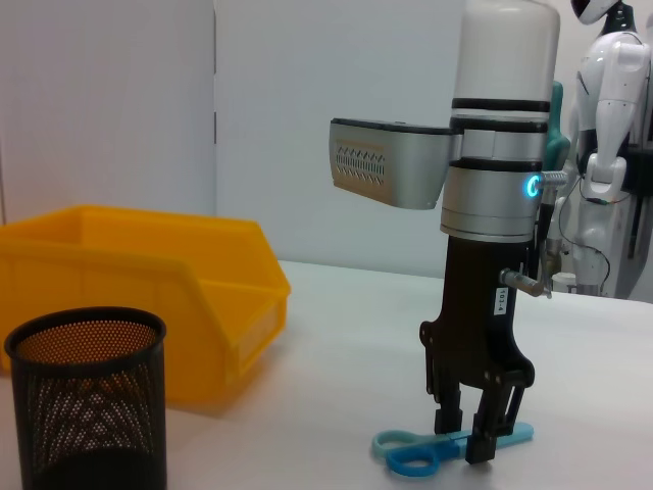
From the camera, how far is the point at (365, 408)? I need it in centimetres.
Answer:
about 48.5 centimetres
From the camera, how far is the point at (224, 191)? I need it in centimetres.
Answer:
about 90.3 centimetres
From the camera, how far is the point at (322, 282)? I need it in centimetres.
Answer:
about 79.2 centimetres
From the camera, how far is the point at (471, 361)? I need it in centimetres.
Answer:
about 38.1 centimetres
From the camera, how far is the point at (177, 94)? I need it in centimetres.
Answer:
about 77.3 centimetres
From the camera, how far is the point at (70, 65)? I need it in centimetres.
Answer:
about 57.5 centimetres
